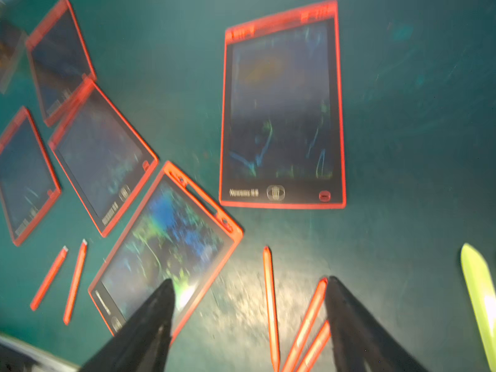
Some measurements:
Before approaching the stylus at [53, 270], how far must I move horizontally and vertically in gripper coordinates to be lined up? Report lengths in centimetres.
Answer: Left: 32.6 centimeters / down: 19.9 centimeters
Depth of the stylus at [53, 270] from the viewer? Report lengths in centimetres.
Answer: 34.8 centimeters
